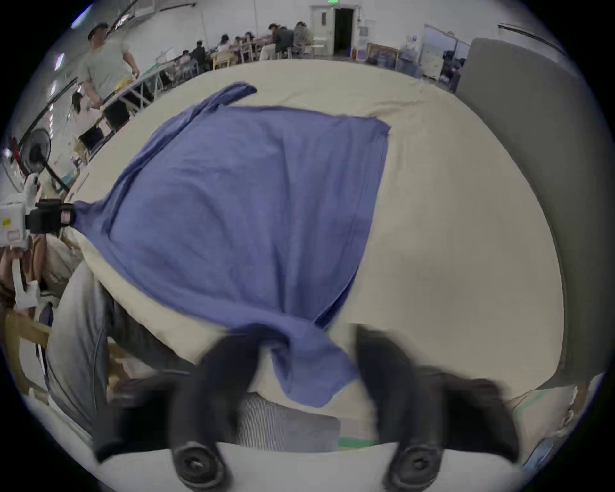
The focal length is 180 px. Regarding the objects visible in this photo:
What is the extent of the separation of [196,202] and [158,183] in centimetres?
10.5

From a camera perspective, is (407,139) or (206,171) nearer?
(206,171)

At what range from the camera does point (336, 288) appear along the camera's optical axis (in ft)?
0.521

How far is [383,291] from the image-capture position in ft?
0.510

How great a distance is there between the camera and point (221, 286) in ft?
0.536

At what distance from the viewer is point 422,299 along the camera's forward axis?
0.149 meters

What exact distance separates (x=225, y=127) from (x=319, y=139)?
19.0cm

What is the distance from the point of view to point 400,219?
17.8 cm

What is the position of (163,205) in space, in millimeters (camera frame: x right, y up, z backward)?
(-199, 57, -197)

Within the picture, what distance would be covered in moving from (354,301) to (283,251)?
0.081 m

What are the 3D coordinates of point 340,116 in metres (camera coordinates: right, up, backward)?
(0.060, 0.238, -0.277)

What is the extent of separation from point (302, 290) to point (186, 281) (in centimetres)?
12.6

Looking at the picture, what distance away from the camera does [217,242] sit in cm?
18.2

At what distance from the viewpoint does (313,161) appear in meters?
0.217

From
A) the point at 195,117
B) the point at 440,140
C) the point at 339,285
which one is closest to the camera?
the point at 339,285

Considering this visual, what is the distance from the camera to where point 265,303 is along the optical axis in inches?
6.11

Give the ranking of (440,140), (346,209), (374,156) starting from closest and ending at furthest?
(346,209)
(374,156)
(440,140)

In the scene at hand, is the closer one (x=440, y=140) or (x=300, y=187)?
(x=300, y=187)

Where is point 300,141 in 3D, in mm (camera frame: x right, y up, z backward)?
(-9, 152, -237)

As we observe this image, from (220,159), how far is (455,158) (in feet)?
1.314

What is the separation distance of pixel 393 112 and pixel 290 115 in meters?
0.231

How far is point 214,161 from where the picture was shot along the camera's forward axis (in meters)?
0.224
